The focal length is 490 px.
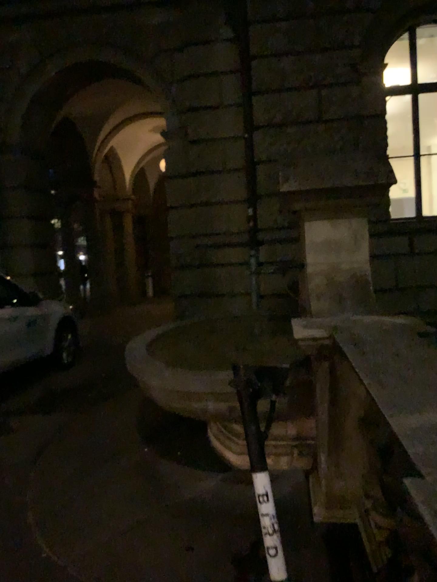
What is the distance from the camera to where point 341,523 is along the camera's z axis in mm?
2441

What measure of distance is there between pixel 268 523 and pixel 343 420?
1.18 m

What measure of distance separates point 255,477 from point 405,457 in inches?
29.9

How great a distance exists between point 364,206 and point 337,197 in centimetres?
18

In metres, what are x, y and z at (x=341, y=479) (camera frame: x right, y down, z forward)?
(0.62, 0.97, 2.44)

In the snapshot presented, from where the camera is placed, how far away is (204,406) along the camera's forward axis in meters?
2.77

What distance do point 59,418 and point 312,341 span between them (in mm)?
3043

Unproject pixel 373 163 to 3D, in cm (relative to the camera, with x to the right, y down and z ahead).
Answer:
(105, -81, 329)

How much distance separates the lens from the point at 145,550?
8.11 ft

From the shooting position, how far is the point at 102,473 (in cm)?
339

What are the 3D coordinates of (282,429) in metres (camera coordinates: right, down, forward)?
(0.43, 0.97, 3.28)

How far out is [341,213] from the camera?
3.20 m

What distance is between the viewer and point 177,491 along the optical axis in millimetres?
3078

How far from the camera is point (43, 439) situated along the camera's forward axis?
4117 millimetres

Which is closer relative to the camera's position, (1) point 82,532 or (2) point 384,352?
(2) point 384,352

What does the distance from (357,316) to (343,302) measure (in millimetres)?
475

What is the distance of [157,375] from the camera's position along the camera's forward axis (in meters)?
3.07

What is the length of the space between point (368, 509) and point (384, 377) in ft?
3.39

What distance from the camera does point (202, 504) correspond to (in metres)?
2.89
